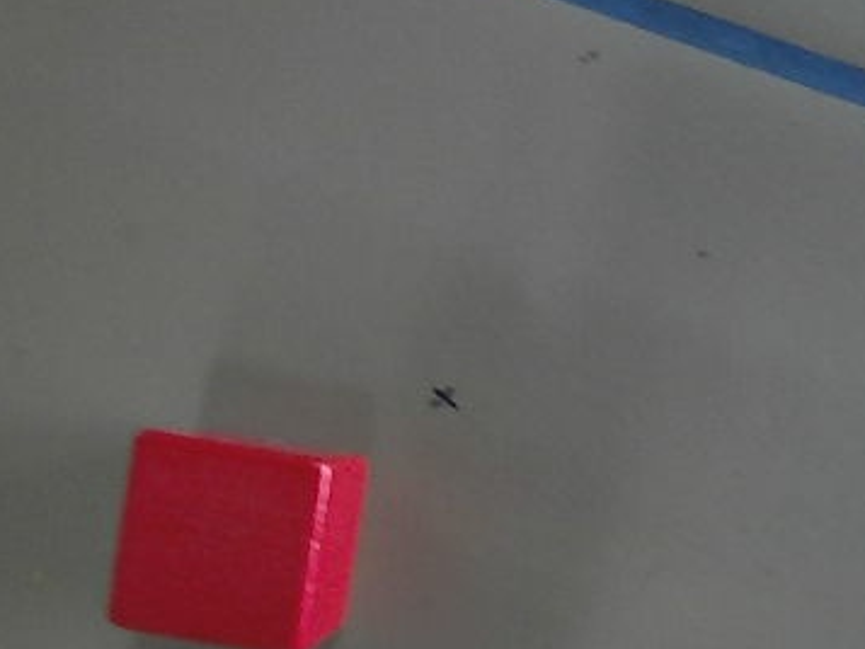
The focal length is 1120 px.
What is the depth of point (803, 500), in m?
0.322
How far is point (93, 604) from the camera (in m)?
0.327
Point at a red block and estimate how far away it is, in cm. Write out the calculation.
Location: (233, 541)
Endpoints: (221, 645), (254, 441)
Size in pixels = √((254 − 221)² + (645 − 441)²) = 207 px
Physical size ≈ 5.0 cm
Depth = focal length × physical size ÷ size in pixels = 1120 × 5.0 ÷ 207 = 27.1 cm
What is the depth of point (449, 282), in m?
0.324
